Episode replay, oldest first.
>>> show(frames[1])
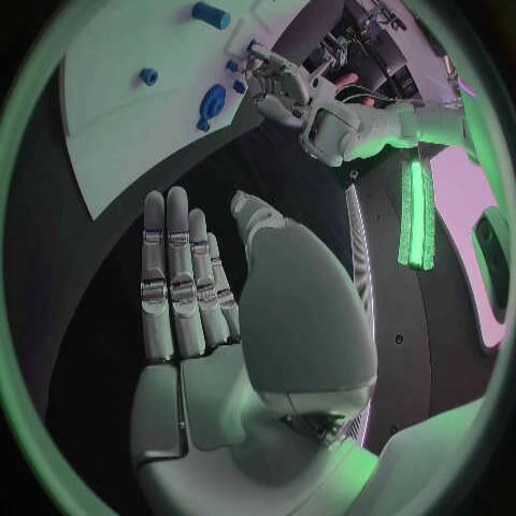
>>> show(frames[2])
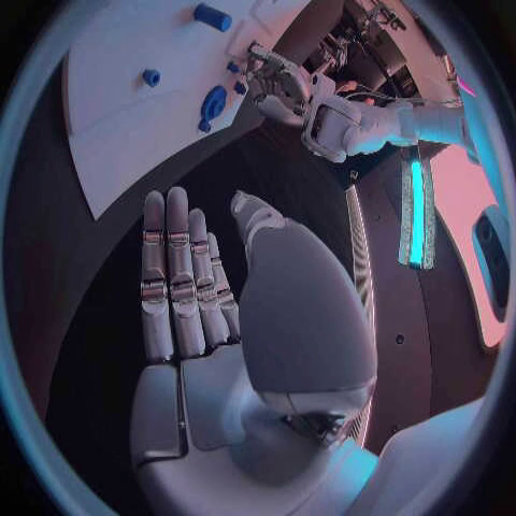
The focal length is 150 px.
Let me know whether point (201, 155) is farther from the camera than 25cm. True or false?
true
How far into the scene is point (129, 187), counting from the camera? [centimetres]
17.0
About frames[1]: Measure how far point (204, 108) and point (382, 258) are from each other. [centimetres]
186.7
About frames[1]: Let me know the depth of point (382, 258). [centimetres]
125.5
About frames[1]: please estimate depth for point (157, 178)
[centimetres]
23.9
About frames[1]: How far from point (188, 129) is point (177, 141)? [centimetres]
2.9
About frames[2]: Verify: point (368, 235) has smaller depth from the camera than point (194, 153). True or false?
false
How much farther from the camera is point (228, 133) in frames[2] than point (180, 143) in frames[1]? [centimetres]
19.2
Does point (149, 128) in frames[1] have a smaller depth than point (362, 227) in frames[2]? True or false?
true
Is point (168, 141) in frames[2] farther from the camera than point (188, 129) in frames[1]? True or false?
false
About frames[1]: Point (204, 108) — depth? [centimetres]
19.4
